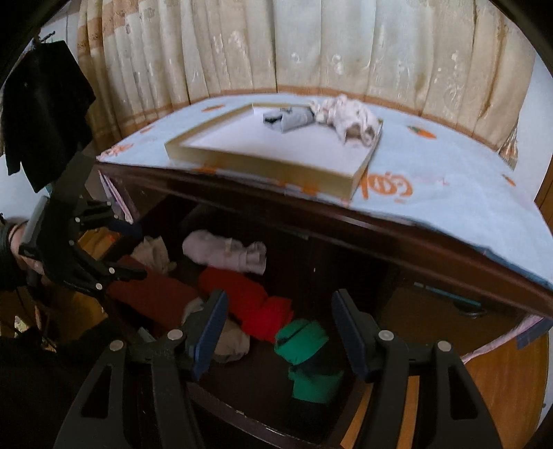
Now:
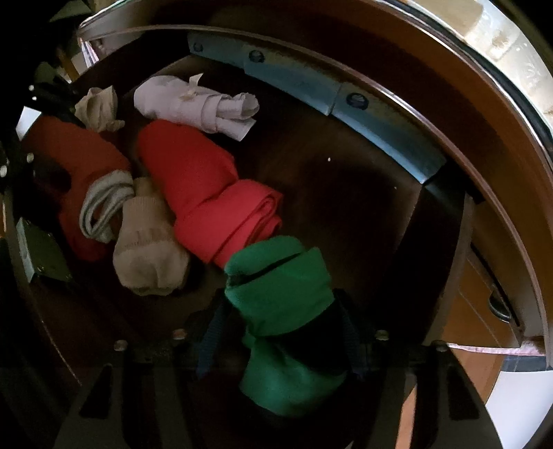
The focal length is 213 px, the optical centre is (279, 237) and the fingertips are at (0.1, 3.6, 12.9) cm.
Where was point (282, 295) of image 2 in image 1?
[301, 342]
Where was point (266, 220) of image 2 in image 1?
[288, 313]
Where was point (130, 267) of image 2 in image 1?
[220, 344]
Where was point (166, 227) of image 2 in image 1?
[235, 323]
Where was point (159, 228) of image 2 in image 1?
[232, 323]
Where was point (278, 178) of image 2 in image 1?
[287, 291]
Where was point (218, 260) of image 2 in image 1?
[267, 335]
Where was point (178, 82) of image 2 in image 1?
[211, 237]
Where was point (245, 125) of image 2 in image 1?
[262, 265]
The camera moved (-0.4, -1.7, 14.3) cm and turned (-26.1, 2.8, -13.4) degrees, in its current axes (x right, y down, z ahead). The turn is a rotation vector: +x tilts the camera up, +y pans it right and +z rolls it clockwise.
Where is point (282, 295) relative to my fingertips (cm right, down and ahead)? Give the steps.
In image 1: (301, 342)
Lens distortion: too large to triangulate
Depth ≈ 9.9 cm
Right of the camera = (x − centre x) × depth ÷ focal length = (282 − 279) × 9.9 ÷ 213 = 0.1 cm
Down from the camera = (y − centre y) × depth ÷ focal length = (295 − 237) × 9.9 ÷ 213 = 2.7 cm
Offset = (right, down, depth) − fingertips = (0.1, 2.7, 9.9) − (0.1, 3.6, 12.9) = (0.0, -0.9, -3.0) cm
Between the fingers? maybe
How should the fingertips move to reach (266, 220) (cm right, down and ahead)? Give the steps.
In image 1: (288, 313)
Lens distortion: small
Corrected for the turn = (288, 313) rotated by (26.1, -2.8, 13.4) degrees = (271, 213)
Shift in y = 213 − 220 = -7 px, too small to triangulate
Depth ≈ 12.4 cm
Right of the camera = (x − centre x) × depth ÷ focal length = (266 − 279) × 12.4 ÷ 213 = -0.8 cm
Down from the camera = (y − centre y) × depth ÷ focal length = (220 − 237) × 12.4 ÷ 213 = -1.0 cm
Offset = (right, down, depth) − fingertips = (-0.8, -1.0, 12.4) − (0.1, 3.6, 12.9) = (-0.9, -4.6, -0.5) cm
Between the fingers? no
